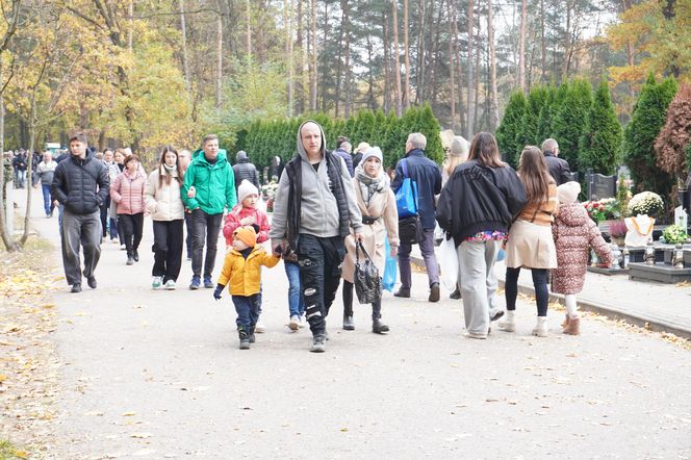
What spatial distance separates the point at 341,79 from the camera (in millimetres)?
69062

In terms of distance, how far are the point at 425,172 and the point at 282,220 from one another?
3945 mm

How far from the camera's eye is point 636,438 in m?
5.86

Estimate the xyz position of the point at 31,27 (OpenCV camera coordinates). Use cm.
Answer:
(-653, -421, 2088)

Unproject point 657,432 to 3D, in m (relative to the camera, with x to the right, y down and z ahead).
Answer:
(1.87, 1.21, 6.01)

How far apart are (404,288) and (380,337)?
3273 mm

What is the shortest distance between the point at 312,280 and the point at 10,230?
1626cm

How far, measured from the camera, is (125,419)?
20.7 ft

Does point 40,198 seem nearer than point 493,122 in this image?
Yes

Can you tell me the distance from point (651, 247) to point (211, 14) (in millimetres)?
50174

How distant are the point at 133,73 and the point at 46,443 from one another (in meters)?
38.3

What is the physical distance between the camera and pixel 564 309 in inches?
453

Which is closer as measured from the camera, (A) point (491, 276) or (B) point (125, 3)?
(A) point (491, 276)

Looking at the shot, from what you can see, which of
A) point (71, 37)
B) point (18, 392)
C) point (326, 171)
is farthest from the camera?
point (71, 37)

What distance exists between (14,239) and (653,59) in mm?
25171

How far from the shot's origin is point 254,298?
9.34 metres

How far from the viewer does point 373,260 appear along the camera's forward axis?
10.0 meters

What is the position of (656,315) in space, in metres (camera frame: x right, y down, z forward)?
(3.24, 0.89, 10.45)

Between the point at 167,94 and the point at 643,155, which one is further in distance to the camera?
the point at 167,94

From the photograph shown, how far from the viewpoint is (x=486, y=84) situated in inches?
2753

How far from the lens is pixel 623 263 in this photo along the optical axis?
49.2 feet

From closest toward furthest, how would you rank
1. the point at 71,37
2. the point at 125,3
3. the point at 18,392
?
the point at 18,392 < the point at 71,37 < the point at 125,3

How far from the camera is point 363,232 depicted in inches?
388
